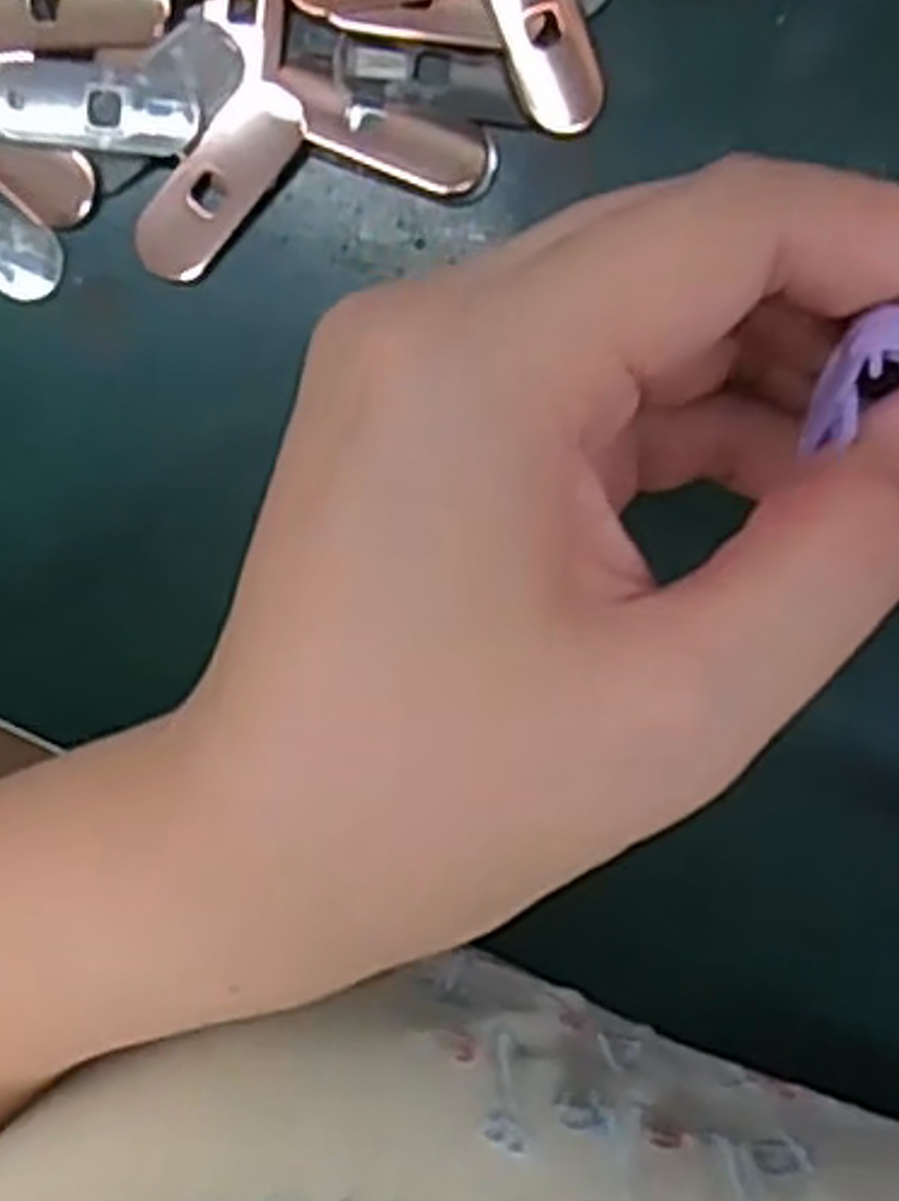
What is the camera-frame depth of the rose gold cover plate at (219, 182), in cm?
31.6
